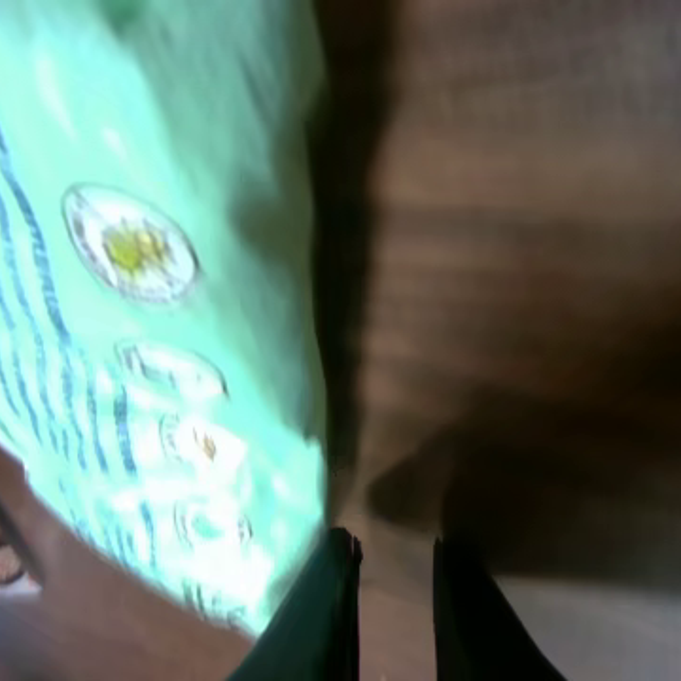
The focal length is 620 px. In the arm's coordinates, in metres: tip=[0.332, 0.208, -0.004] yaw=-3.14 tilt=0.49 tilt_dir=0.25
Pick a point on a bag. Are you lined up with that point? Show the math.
Bag: at (63, 171)
Where the gripper would land: (430, 539)
Offset right in the picture ≈ -0.034 m
Offset up in the picture ≈ 0.060 m
Picture right, in the arm's axes = (cos(yaw), sin(yaw)) = (cos(-3.14), sin(-3.14)) = (-1.000, -0.002)
Picture up, in the arm's axes = (-sin(yaw), cos(yaw)) = (0.002, -1.000)
Move = offset right * picture right + offset up * picture up = -0.034 * (-1.000, -0.002) + 0.060 * (0.002, -1.000) = (0.034, -0.060) m
Target = tip + move = (0.332, 0.208) + (0.034, -0.060) = (0.366, 0.148) m
Distance to move = sqrt(0.034^2 + (-0.060)^2) = 0.069 m
Lined up (within 0.02 m)? 0.069 >= 0.02, so no
